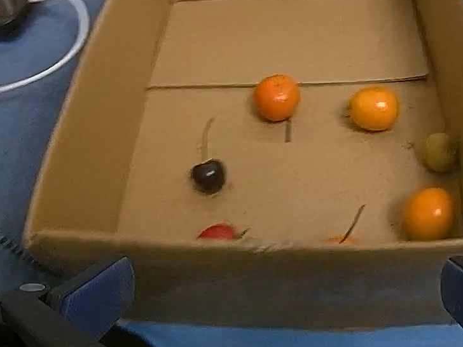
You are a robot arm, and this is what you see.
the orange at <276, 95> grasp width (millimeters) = 38
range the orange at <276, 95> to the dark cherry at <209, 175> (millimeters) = 87
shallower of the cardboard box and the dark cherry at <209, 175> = dark cherry
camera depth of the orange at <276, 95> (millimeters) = 382
